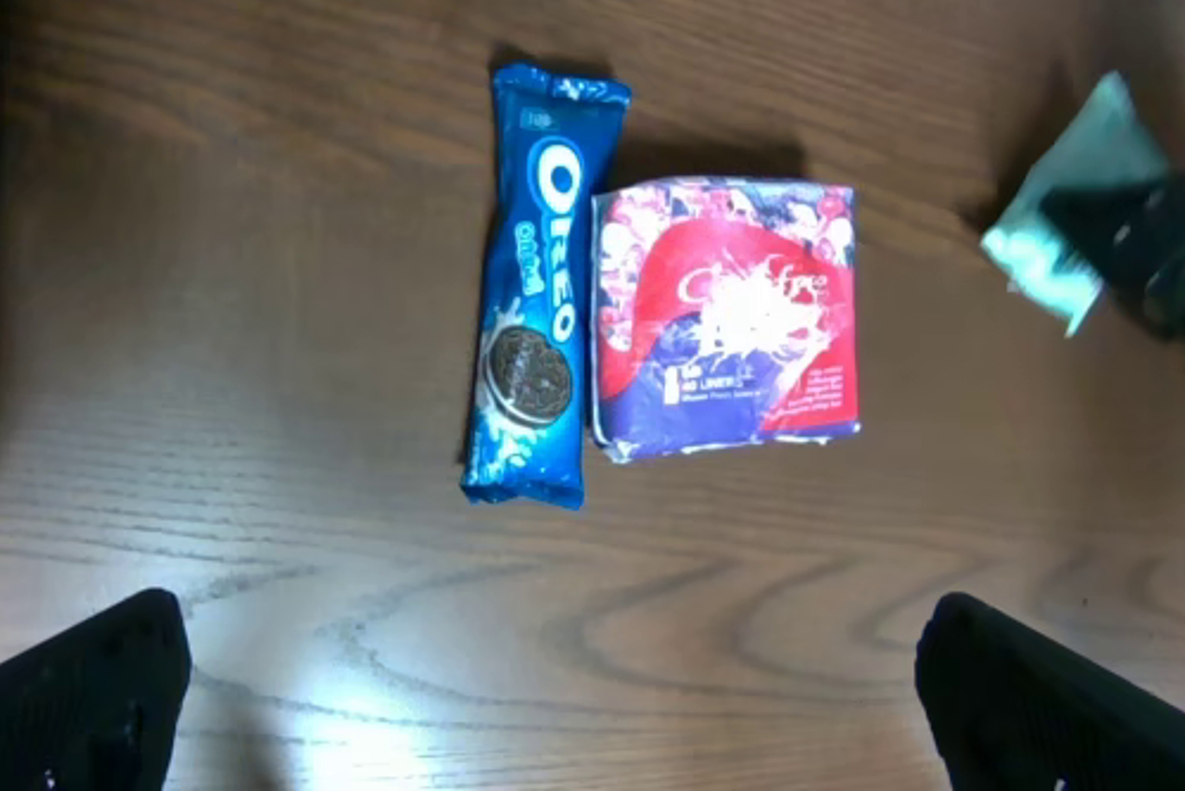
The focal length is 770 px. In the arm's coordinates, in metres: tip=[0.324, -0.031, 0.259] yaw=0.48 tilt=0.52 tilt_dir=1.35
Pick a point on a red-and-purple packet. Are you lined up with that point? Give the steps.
Red-and-purple packet: at (723, 252)
Going straight down, the gripper lands at: (339, 399)
Error right in the image ≈ 0.157 m
Error up in the image ≈ 0.066 m
Image right, in the arm's axes = (cos(yaw), sin(yaw)) = (cos(0.48), sin(0.48)) = (0.887, 0.462)
Image up, in the arm's axes = (-sin(yaw), cos(yaw)) = (-0.462, 0.887)
Move = error right × image right + error up × image up = 0.157 × (0.887, 0.462) + 0.066 × (-0.462, 0.887) = (0.109, 0.131) m
New position = tip + move = (0.324, -0.031) + (0.109, 0.131) = (0.433, 0.100) m
Distance to move = √(0.109² + 0.131²) = 0.170 m
Lined up (within 0.02 m)? 0.170 ≥ 0.02, so no
